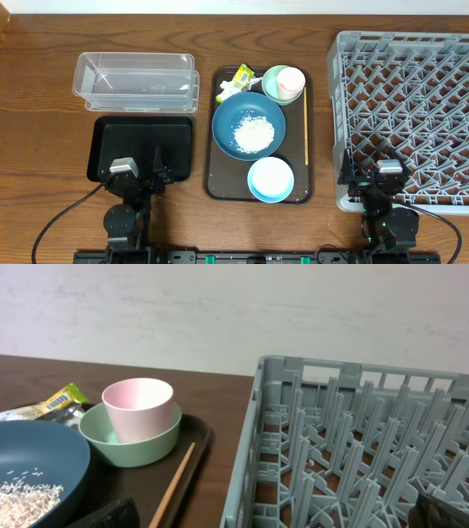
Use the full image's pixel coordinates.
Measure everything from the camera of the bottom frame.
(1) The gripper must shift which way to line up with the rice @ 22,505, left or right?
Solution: Left
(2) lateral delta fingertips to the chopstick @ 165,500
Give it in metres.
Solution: Left 0.110 metres
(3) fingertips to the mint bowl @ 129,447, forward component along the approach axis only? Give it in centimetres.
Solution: Roughly 19.5 centimetres
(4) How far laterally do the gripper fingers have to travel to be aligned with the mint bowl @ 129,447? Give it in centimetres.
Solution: Left 15.8 centimetres
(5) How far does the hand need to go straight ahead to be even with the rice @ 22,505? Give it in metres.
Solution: Roughly 0.135 metres
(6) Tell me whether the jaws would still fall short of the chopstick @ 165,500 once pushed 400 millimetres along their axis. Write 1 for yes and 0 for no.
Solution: 0
